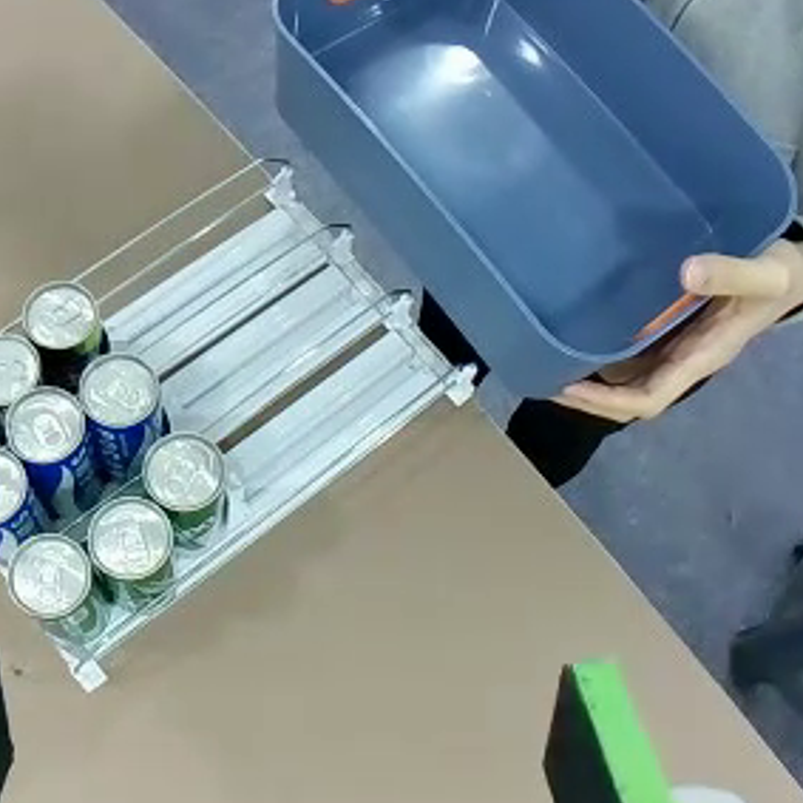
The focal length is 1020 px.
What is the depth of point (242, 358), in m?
0.806
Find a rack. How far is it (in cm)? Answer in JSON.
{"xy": [285, 356], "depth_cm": 80.9}
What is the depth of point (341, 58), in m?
0.620
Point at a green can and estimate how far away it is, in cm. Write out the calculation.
Pixel: (129, 537)
Edge pixels: (89, 551), (171, 551)
Apparent size = 171 - 89 = 82 px
Physical size ≈ 5.0 cm
Distance from the camera = focal length * physical size / apparent size = 1020 * 5.0 / 82 = 62.2 cm
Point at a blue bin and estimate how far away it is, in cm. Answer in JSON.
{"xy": [532, 140], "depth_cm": 61.7}
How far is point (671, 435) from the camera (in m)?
1.799
